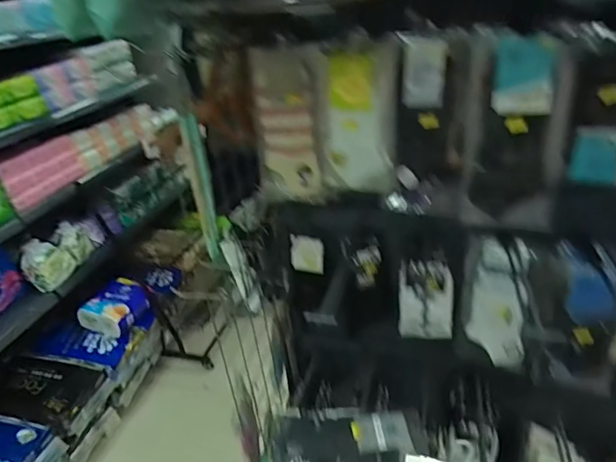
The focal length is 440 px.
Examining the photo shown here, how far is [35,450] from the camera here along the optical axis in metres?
1.595

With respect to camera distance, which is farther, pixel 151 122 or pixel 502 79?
pixel 151 122

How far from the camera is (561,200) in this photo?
62.7 cm

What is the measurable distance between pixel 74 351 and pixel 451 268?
1.849 metres

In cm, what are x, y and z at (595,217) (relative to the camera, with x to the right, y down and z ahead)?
(43.0, -2.0, 65.9)

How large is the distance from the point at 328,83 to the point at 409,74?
11.9 centimetres

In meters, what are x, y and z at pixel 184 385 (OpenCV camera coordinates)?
(-0.641, 0.801, 2.293)

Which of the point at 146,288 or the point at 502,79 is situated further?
the point at 146,288

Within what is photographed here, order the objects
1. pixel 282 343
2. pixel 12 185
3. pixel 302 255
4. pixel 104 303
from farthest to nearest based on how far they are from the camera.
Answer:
1. pixel 104 303
2. pixel 12 185
3. pixel 282 343
4. pixel 302 255

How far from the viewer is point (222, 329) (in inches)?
97.91

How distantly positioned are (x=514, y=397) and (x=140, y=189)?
206.6 centimetres

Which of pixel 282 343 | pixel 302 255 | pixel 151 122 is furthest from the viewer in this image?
pixel 151 122

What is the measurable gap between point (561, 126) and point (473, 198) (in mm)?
143

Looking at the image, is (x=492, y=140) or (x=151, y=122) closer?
(x=492, y=140)

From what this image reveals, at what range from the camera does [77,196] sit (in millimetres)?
2019

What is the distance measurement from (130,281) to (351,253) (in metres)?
1.731

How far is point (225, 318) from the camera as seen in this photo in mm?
2422

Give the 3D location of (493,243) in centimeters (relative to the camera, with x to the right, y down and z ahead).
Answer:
(31.2, 2.2, 74.3)

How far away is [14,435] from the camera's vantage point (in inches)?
62.82

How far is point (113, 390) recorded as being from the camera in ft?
6.342

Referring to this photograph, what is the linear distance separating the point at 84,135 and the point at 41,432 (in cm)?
124.1

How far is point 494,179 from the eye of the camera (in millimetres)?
615

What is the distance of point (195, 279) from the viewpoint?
8.196 ft
